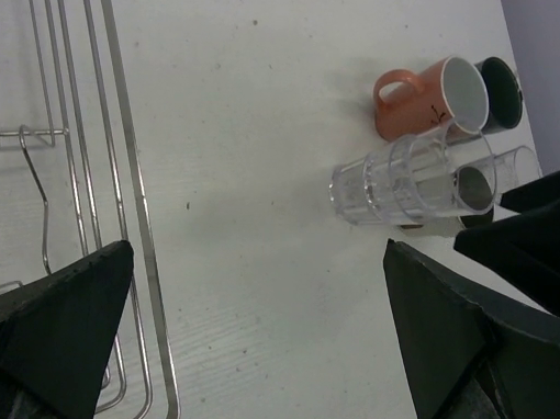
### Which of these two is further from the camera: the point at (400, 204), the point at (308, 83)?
the point at (308, 83)

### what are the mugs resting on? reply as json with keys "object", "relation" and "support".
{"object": "mugs", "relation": "on", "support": "pale speckled surface"}

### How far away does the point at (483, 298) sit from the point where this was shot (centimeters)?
9.4 cm

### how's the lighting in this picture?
fairly dim and greyish

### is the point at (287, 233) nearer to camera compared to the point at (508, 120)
yes

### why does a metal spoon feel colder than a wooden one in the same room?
metal conducts heat away from your hand faster than wood does.

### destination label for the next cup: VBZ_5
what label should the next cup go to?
VBZ_5

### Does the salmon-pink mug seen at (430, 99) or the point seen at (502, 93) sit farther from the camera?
the point seen at (502, 93)

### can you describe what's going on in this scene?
a speckled pale surface has a metal wire rack along the left side and a group of mugs and clear cups on the right. dark gripper parts show at the bottom and right edges. the middle of the surface is mostly empty.

